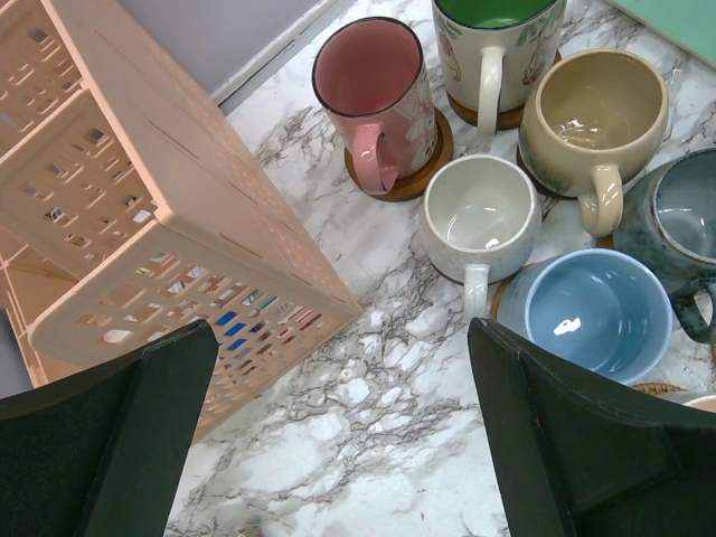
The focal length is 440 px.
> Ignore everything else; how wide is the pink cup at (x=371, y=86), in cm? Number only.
7.7
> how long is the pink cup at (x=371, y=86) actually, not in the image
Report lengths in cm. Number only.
13.4
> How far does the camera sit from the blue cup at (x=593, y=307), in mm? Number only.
355
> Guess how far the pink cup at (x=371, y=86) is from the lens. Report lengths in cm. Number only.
37.1
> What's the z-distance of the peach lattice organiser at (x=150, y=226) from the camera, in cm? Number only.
16.2
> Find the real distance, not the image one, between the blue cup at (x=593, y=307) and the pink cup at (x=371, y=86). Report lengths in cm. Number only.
25.9
